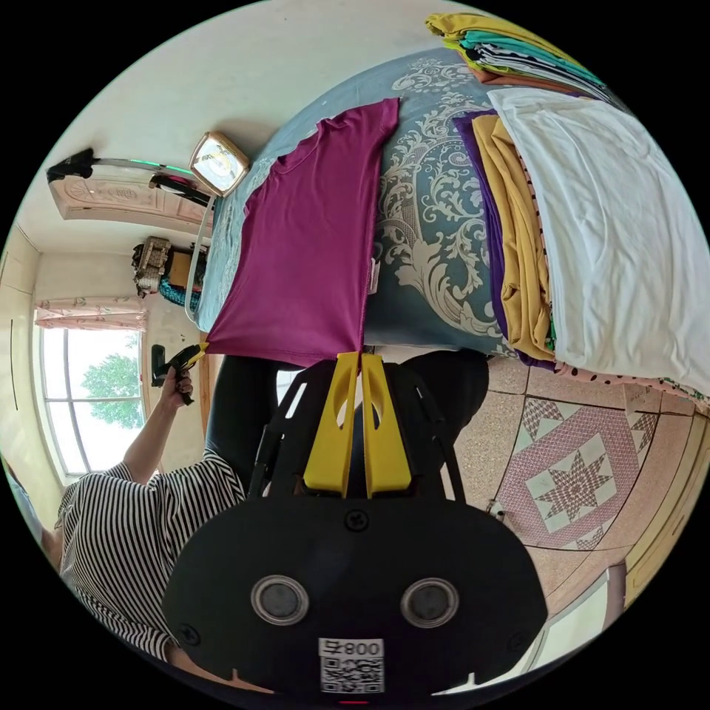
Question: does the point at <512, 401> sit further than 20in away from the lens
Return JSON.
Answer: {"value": true}

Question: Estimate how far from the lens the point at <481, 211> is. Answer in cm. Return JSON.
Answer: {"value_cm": 22.1}

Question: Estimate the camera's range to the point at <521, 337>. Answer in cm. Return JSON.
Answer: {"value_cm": 17.1}

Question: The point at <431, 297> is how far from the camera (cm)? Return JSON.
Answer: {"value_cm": 27.5}

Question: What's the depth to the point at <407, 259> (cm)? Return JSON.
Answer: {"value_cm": 29.8}

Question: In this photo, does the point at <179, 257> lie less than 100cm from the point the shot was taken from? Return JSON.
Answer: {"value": false}

